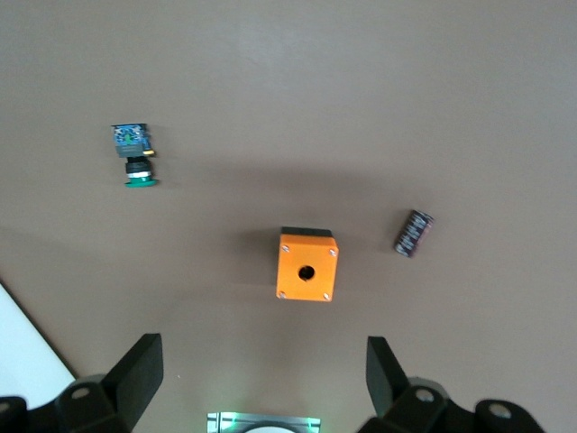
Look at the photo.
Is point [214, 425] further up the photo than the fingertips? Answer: no
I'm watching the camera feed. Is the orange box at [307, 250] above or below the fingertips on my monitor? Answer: above
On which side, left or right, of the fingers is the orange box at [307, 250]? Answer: right
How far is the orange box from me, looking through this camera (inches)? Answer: 17.2 inches
